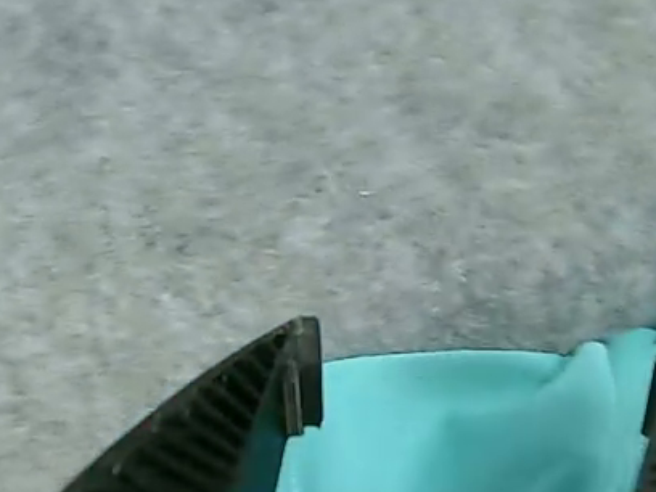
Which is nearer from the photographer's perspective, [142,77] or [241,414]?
[241,414]

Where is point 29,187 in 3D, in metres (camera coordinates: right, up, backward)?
(-0.067, 0.013, -0.168)

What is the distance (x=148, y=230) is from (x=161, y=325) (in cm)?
2.3

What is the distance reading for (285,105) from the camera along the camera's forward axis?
164 mm

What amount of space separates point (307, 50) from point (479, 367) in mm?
81

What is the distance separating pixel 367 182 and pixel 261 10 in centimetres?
4.5

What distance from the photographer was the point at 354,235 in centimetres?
17.0

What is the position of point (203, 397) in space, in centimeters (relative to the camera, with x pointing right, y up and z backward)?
(-1.8, -2.2, -10.6)

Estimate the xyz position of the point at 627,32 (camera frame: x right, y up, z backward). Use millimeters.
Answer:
(67, 48, -161)

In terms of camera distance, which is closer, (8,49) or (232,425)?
(232,425)

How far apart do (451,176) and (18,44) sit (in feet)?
0.33

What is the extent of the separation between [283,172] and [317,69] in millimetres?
24

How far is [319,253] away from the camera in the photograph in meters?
0.17

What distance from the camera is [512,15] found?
0.525 ft

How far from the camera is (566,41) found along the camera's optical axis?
0.529 ft

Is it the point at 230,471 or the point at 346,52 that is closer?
the point at 230,471

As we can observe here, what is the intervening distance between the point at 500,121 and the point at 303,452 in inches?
3.48

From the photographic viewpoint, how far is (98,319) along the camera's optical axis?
0.573ft

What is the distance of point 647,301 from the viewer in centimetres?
17.3

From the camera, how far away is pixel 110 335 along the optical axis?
175mm

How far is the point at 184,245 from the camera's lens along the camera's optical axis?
0.560ft
